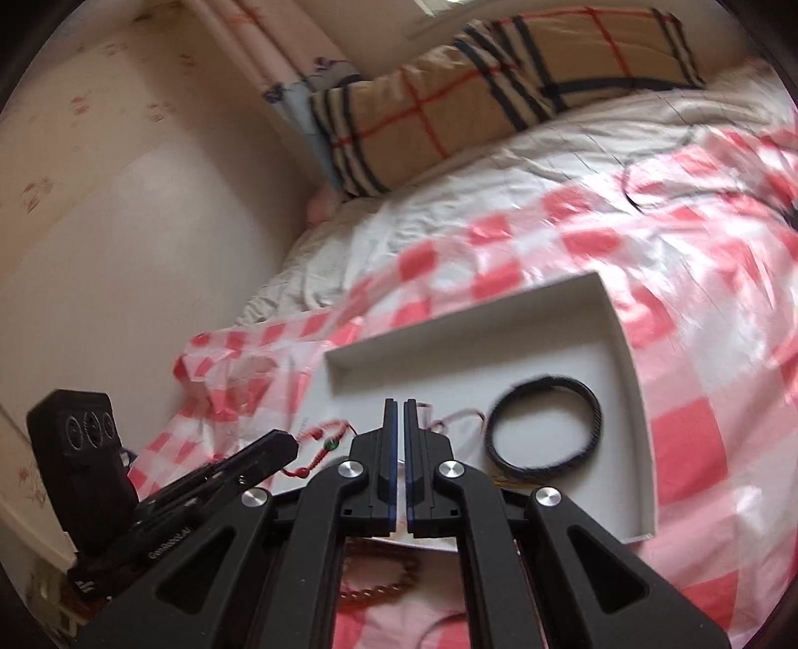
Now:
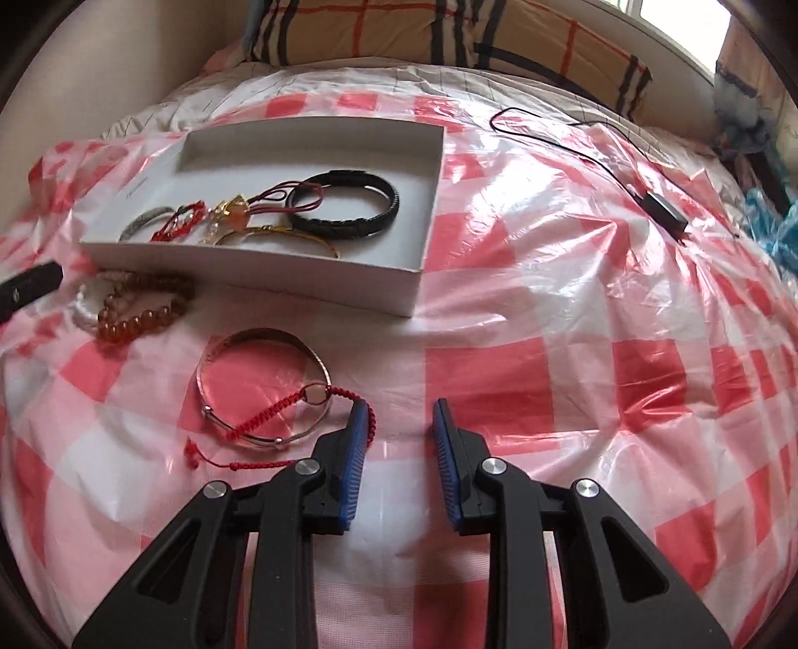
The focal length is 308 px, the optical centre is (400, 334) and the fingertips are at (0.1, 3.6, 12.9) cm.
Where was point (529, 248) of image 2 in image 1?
[741, 446]
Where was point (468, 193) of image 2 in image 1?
[669, 368]
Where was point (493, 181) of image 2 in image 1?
[685, 330]
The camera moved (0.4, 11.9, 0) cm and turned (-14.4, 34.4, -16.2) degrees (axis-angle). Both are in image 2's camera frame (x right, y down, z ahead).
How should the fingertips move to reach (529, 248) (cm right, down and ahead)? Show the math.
Same point in image 1: (741, 446)
Lens distortion: too large to triangulate
Depth ~ 17.3 cm
Right of the camera ~ 8.0 cm
Down from the camera ~ -5.3 cm
From the fingertips = (right, down, depth) - fingertips = (8.0, -5.3, 17.3) - (0.1, 3.6, 12.9) = (7.9, -8.9, 4.4) cm
Between the fingers? no
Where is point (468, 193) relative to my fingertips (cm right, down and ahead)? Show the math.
Same point in image 1: (669, 368)
Lens distortion: too large to triangulate
Depth ~ 21.6 cm
Right of the camera ~ 5.2 cm
Down from the camera ~ -10.9 cm
From the fingertips = (right, down, depth) - fingertips = (5.2, -10.9, 21.6) - (0.1, 3.6, 12.9) = (5.1, -14.5, 8.7) cm
Between the fingers? no
